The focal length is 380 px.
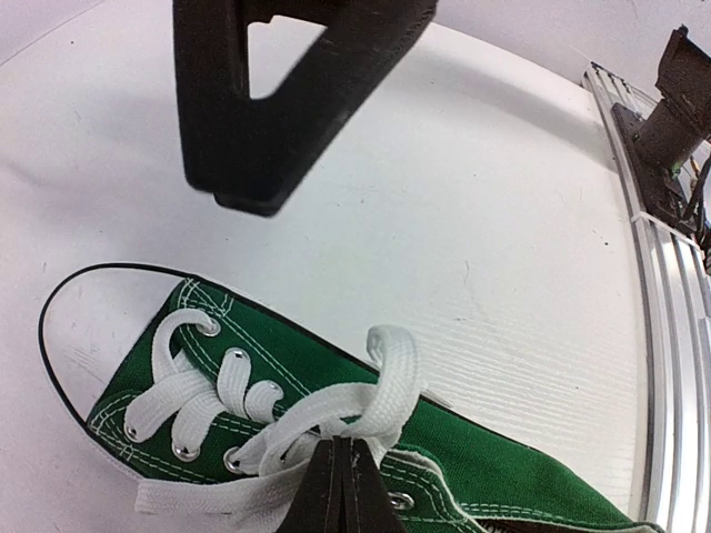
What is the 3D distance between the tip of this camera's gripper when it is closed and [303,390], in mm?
37

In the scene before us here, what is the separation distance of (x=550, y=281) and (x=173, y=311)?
21.2 centimetres

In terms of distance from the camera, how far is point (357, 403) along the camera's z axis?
8.8cm

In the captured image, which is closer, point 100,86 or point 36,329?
point 36,329

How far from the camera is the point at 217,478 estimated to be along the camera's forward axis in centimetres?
10.0

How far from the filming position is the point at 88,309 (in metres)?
0.121

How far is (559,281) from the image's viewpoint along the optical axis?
21.7 cm

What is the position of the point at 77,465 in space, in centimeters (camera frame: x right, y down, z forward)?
(-12.0, 9.2, 12.2)

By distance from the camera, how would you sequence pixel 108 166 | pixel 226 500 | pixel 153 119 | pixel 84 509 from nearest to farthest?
pixel 226 500 < pixel 84 509 < pixel 108 166 < pixel 153 119

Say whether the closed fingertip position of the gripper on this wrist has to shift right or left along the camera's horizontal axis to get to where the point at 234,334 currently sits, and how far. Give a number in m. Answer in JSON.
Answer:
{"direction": "left", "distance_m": 0.042}

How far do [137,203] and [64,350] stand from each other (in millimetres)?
115

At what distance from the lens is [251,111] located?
0.047 m

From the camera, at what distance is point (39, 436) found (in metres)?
0.124

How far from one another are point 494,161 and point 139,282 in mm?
255

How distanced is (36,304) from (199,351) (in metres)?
0.125

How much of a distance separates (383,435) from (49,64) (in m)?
0.463

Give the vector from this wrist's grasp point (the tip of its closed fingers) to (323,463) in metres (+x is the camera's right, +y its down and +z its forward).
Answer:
(-0.005, -0.006, -0.017)

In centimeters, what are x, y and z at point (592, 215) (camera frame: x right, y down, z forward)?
(19.9, -3.5, 26.0)

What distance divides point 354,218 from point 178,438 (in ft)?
0.505

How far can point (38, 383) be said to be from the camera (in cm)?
13.7

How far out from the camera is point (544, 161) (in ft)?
0.939

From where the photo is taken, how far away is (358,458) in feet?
0.258

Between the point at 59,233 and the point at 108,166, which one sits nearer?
the point at 59,233

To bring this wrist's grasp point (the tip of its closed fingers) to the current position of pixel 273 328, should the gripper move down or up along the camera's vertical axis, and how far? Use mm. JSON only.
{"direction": "up", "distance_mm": 25}

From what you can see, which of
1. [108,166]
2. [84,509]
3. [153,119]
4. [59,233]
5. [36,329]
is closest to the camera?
[84,509]

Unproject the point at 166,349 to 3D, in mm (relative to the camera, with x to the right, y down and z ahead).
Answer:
(-60, 30, 115)
